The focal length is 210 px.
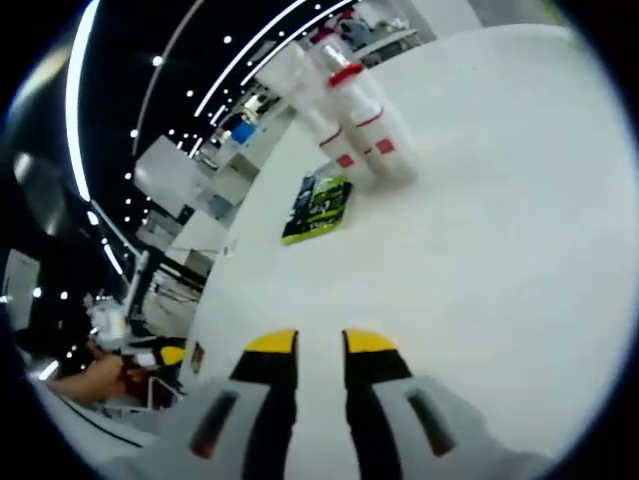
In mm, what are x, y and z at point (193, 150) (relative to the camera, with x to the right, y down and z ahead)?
(-3140, -2150, 4132)

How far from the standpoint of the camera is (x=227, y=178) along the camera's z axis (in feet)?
11.14

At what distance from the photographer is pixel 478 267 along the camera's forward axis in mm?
118

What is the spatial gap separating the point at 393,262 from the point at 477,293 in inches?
3.09

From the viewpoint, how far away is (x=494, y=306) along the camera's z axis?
0.10 meters

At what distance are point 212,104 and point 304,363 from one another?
19.467 ft

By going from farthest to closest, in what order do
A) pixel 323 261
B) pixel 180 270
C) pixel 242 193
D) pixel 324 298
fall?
pixel 242 193 → pixel 180 270 → pixel 323 261 → pixel 324 298

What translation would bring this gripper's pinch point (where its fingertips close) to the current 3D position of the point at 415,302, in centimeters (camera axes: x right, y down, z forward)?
(6.0, -0.7, 1.2)

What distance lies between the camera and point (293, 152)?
579 millimetres

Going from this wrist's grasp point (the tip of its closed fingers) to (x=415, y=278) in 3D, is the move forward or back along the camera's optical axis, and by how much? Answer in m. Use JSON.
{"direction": "forward", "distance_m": 0.023}

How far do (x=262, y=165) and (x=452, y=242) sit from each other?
122.50 inches

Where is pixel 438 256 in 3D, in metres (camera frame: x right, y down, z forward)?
(0.093, 0.015, 0.146)

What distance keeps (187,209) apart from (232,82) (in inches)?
139.50

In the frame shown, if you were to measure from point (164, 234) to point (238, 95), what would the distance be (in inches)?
158.59

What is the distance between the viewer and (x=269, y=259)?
31.9 cm

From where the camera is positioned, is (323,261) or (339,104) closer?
(339,104)

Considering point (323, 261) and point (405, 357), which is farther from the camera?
point (323, 261)

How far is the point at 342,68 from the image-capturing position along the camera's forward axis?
14.7 cm

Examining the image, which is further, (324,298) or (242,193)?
(242,193)

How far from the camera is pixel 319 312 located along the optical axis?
7.74 inches

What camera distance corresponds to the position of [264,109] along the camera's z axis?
472.4 centimetres

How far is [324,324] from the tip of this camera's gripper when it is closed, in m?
0.06

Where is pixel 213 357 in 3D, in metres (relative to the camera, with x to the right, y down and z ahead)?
(-0.181, 0.201, 0.276)

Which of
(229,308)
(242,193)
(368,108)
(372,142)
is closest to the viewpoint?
(368,108)

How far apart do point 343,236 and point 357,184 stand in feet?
0.20

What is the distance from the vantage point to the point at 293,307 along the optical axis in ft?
0.73

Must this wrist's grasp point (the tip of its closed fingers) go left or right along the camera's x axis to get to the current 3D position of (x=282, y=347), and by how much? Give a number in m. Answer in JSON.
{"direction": "left", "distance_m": 0.030}
